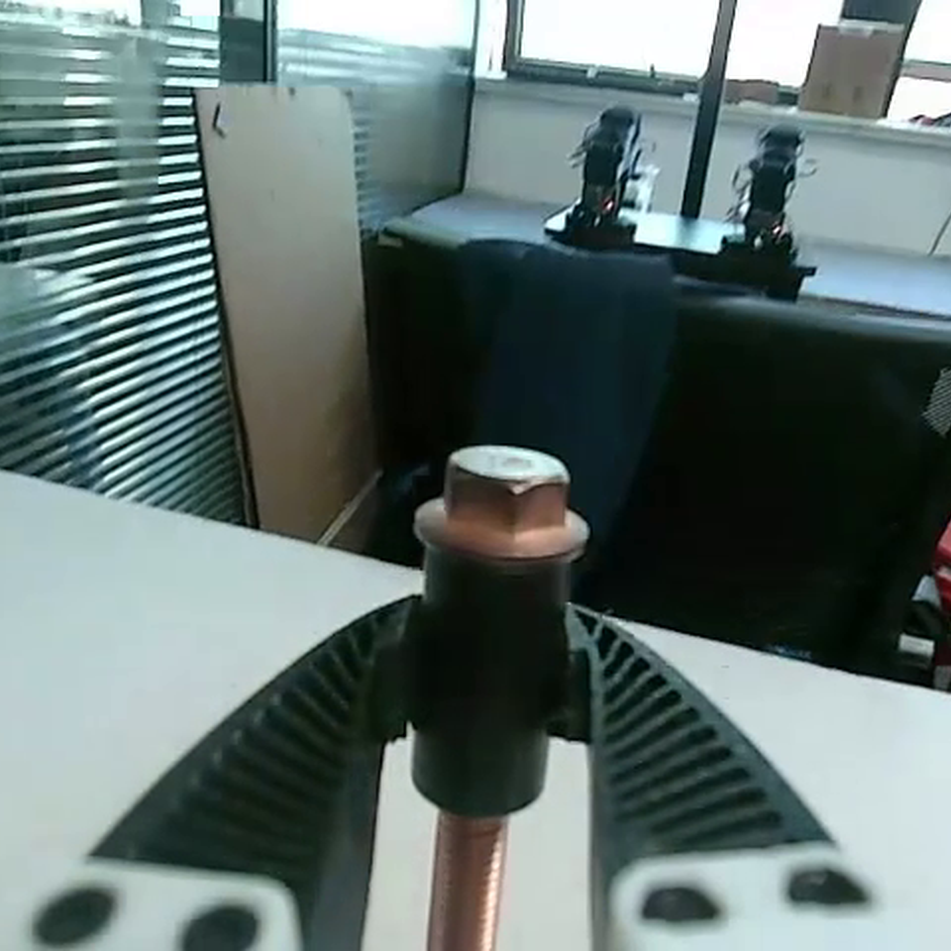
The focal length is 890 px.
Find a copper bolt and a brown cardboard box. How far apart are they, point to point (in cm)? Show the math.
Copper bolt: pixel (460, 912), depth ≈ 14.0 cm
Brown cardboard box: pixel (852, 70), depth ≈ 239.5 cm
Gap in the image plane ≈ 145.2 cm
Depth gap = 239.5 − 14.0 = 225.5 cm
Distance = √(gap in the image plane² + depth gap²) = √(145.2² + 225.5²) = 268.2 cm
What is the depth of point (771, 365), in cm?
74.3
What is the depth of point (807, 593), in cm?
88.6
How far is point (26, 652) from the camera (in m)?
0.49
